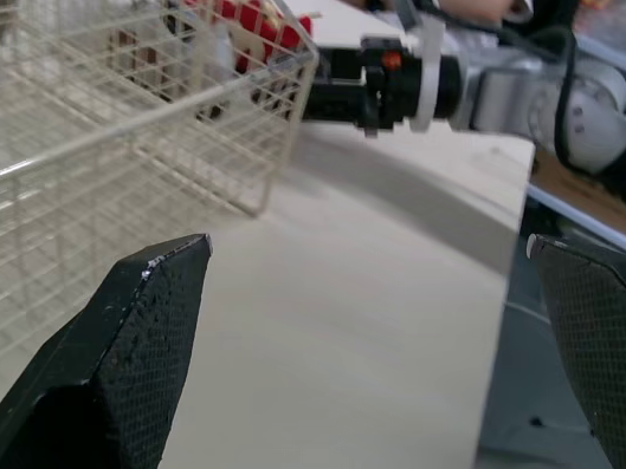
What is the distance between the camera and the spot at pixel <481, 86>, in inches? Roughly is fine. Estimated at 12 inches.
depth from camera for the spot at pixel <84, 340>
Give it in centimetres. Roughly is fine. About 6 centimetres.
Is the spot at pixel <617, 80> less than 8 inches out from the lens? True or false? False
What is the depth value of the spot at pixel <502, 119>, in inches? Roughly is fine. The spot at pixel <502, 119> sits about 12 inches away.
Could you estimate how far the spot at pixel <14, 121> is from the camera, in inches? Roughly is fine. Somewhere near 12 inches.
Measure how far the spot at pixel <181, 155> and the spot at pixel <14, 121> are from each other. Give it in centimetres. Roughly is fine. Estimated: 10 centimetres.
